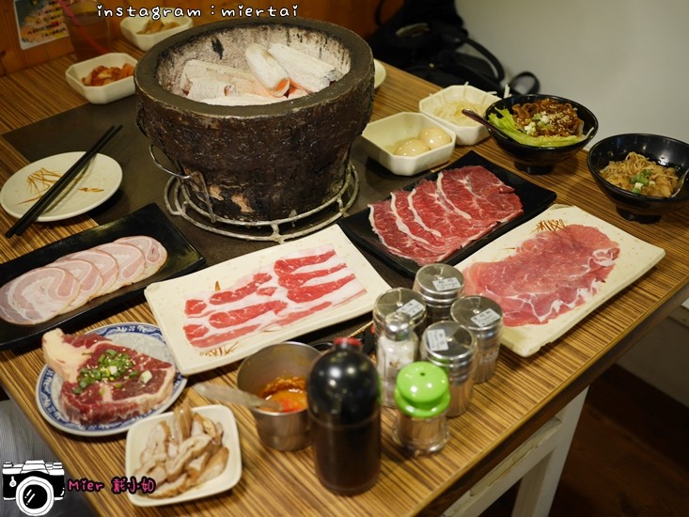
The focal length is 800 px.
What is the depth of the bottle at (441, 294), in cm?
82.5
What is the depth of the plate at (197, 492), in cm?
71.5
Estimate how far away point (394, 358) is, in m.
0.734
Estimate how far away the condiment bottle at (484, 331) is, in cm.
78.8
